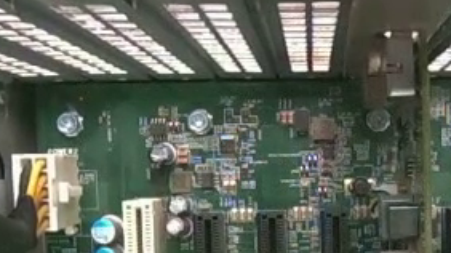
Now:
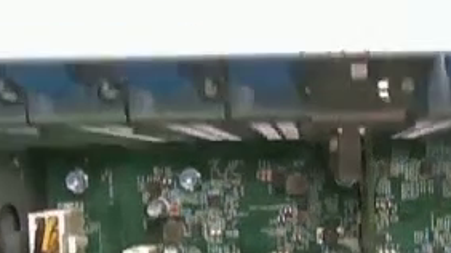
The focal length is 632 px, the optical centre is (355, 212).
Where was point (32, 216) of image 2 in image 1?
[17, 157]
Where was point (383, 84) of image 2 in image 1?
out of view
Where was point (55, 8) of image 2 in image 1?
out of view
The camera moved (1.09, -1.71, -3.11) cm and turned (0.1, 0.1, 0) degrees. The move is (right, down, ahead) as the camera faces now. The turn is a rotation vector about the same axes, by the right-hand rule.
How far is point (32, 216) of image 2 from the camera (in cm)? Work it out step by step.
Same point in image 1: (17, 157)
Lens distortion: small
With the camera's turn undone = (17, 157) rotated by (-0.1, -0.1, 0) degrees = (16, 158)
Shift in y = 158 − 216 = -58 px
Pixels from centre = 158 − 212 = -54 px
Depth = (focal length × move down − pixels from centre × move ahead) ÷ shift = (632 × (-1.71) − (-54) × (-3.11)) ÷ (-58) = (-1080.72 − 167.94) ÷ (-58) = -1248.66 ÷ (-58) = 21.5 cm
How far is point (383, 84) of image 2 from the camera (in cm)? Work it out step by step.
Same point in image 1: out of view, so can't triangulate
Depth ≈ 13.1 cm
